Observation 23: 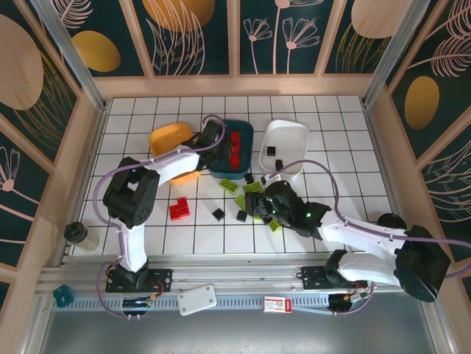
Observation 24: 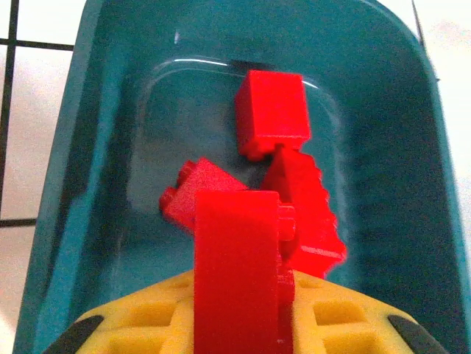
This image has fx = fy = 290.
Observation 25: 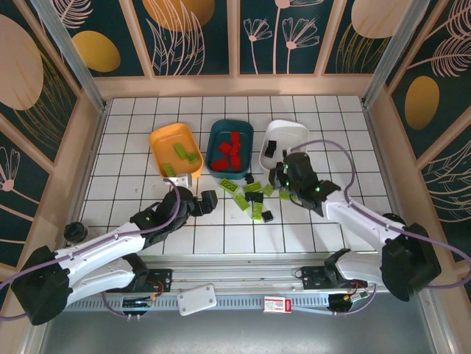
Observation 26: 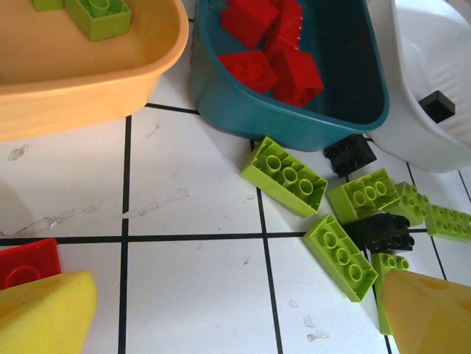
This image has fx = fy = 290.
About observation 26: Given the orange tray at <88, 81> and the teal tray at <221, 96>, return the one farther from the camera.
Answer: the teal tray
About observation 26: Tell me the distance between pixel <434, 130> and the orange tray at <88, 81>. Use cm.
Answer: 27.3 centimeters
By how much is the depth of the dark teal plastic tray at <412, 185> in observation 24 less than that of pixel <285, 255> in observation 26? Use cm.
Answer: 7.3 centimeters
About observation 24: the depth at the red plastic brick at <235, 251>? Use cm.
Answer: 6.3 centimeters
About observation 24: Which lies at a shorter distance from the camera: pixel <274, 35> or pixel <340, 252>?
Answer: pixel <340, 252>
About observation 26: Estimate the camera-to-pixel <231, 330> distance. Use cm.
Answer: 18.5 centimeters
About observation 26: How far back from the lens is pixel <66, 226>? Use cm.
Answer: 16.8 centimeters
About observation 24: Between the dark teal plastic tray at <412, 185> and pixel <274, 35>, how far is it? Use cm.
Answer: 11.0 centimeters
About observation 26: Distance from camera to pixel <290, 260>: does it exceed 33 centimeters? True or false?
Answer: false
